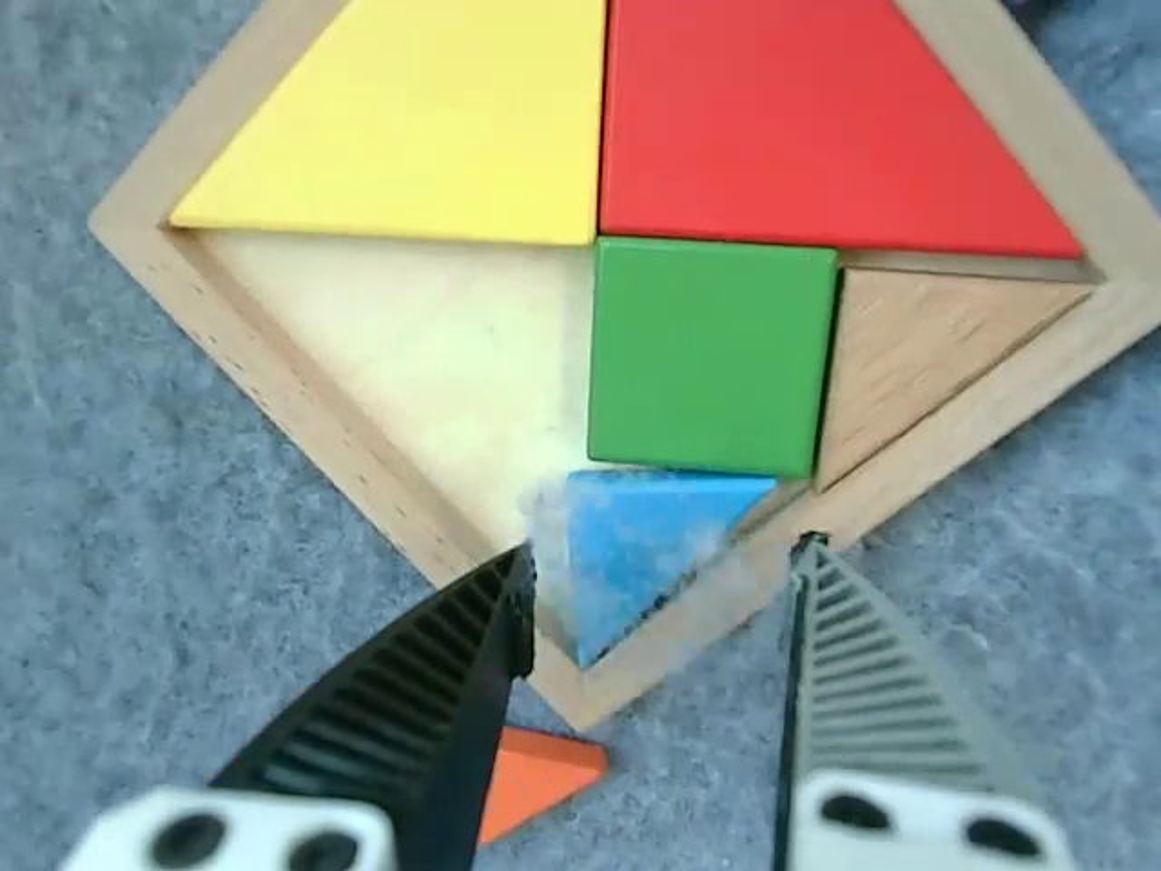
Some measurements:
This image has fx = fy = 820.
Q1. Determine if the red triangle located at 815,129 sits right or left of the small blue triangle located at 639,543 in the picture.
A1. right

Q2. Please state whether the small blue triangle located at 639,543 is down or up from the yellow triangle located at 434,129 in the image frame.
A2. down

Q3. I'm trying to figure out the layout here. Is the red triangle located at 815,129 on the left or the right of the yellow triangle located at 434,129 in the photo?
A3. right

Q4. if the fingers only open to 8 centimeters, is the green square narrow enough for them?
A4. Yes.

Q5. With the green square as reference, answer right or left: where is the yellow triangle located at 434,129 in the image?
A5. left

Q6. Toward the small blue triangle located at 639,543, does the red triangle located at 815,129 need to move up or down in the image?
A6. down

